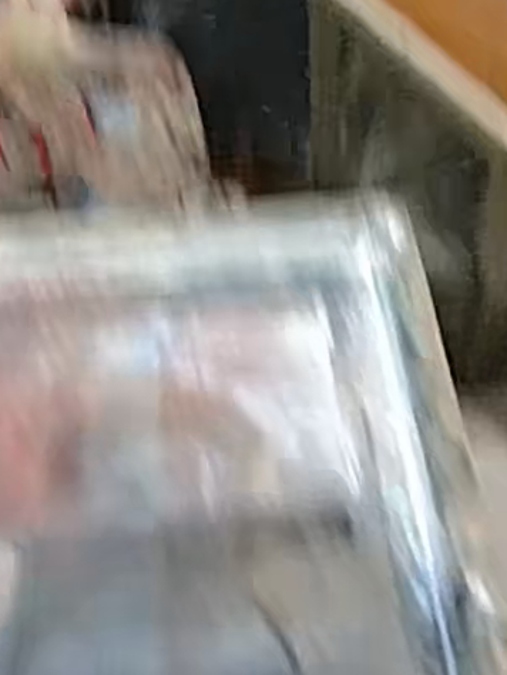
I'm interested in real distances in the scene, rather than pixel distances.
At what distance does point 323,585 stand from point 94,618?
150mm

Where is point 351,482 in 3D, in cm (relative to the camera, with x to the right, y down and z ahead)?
(7.0, 10.3, 69.8)

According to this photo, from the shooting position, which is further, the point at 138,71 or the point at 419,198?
the point at 419,198

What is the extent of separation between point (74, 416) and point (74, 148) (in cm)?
30.1

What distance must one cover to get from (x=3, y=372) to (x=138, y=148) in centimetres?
25.8

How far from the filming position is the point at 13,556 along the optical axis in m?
0.667

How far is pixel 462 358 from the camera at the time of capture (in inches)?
61.64

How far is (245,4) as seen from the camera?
1.603 metres

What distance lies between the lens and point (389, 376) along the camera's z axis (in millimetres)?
755

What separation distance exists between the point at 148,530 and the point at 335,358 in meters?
0.204

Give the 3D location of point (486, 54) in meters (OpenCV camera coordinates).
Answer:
(0.315, -0.383, 1.291)

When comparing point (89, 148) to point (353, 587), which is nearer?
point (353, 587)

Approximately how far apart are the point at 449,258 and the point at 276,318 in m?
0.842

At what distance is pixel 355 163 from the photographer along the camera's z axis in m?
1.596

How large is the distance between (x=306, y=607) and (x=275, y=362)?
199 mm

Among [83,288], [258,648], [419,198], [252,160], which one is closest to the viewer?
[258,648]

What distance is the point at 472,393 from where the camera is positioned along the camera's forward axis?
1568mm

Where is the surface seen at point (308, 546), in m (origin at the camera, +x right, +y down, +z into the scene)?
(0.038, 0.142, 0.669)

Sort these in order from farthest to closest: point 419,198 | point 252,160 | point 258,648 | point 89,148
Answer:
point 252,160 > point 419,198 > point 89,148 > point 258,648

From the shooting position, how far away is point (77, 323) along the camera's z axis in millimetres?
793

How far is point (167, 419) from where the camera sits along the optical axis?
0.724m

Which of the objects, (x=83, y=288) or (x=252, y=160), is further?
(x=252, y=160)

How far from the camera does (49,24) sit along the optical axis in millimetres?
911
